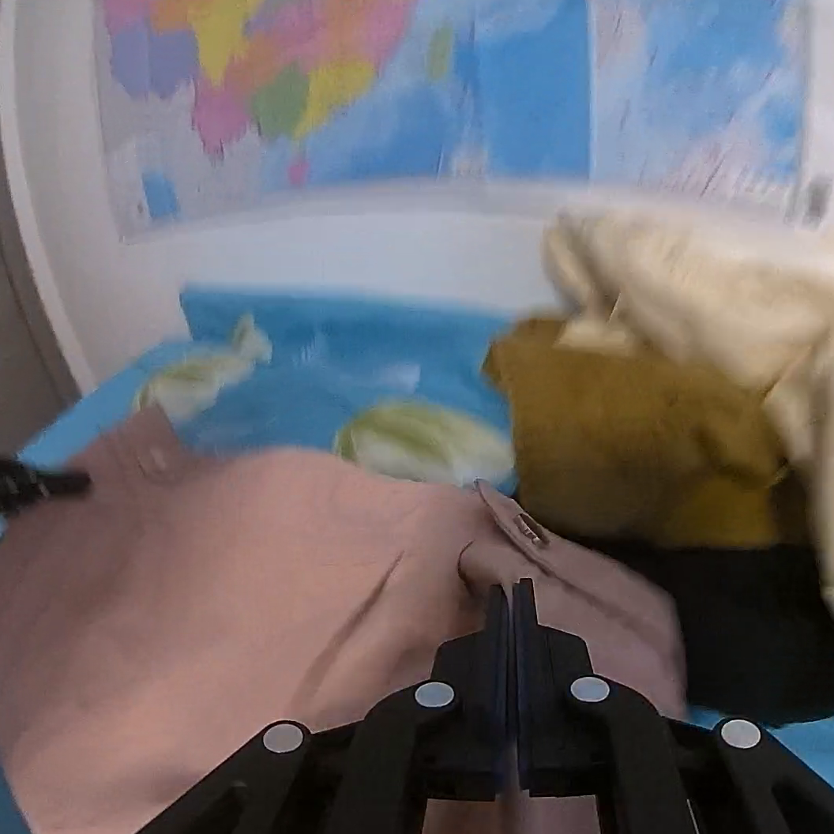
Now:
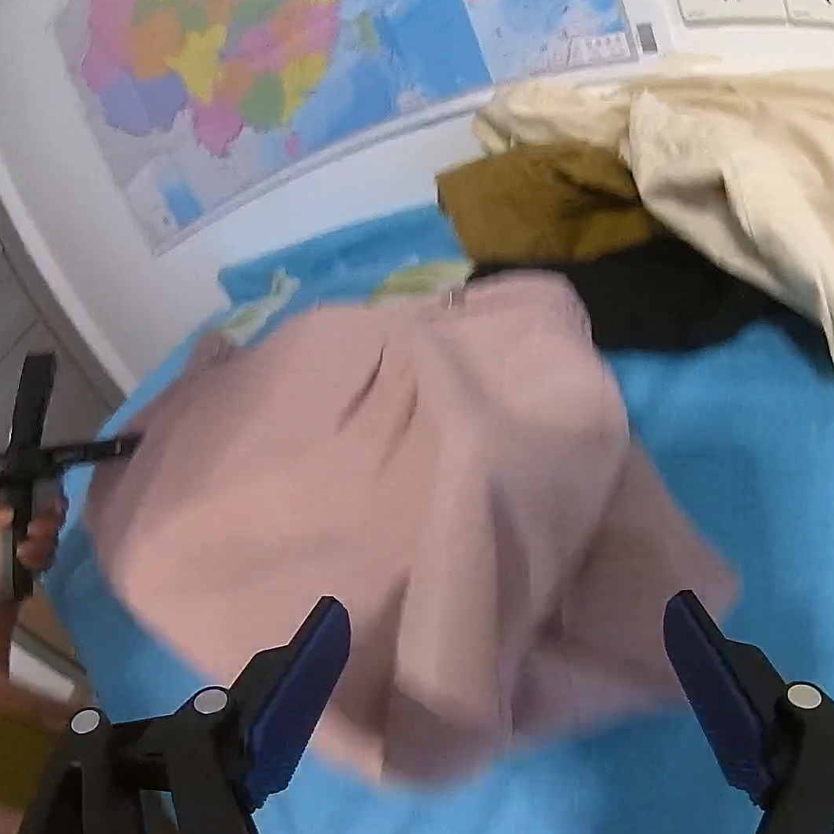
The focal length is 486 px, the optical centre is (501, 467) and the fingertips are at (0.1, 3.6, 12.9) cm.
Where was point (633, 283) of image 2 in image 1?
[729, 599]
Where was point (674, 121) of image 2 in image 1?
out of view
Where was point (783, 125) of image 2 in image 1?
out of view
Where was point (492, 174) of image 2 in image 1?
[600, 395]
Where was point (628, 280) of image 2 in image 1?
[724, 595]
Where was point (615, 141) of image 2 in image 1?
[767, 385]
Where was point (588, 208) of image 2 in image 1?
[705, 474]
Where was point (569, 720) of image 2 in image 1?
out of view
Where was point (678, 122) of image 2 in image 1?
out of view
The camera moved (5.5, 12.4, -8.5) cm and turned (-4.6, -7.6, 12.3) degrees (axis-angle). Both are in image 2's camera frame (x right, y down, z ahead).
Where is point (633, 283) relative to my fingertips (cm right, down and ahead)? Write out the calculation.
Same point in image 1: (729, 599)
Lens distortion: too large to triangulate
Depth by eye ≈ 24.2 cm
Right of the camera ≈ 7.1 cm
Down from the camera ≈ -9.9 cm
From the fingertips = (right, down, depth) - fingertips = (7.1, -9.9, 24.2) - (0.1, 3.6, 12.9) = (7.0, -13.5, 11.3) cm
Between the fingers? no
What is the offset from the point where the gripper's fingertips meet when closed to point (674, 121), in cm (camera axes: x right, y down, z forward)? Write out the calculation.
Same point in image 1: out of view, so can't triangulate
Depth by eye ≈ 19.3 cm
Right of the camera ≈ 8.9 cm
Down from the camera ≈ -18.0 cm
From the fingertips = (right, down, depth) - fingertips = (8.9, -18.0, 19.3) - (0.1, 3.6, 12.9) = (8.8, -21.6, 6.4) cm
Between the fingers? no
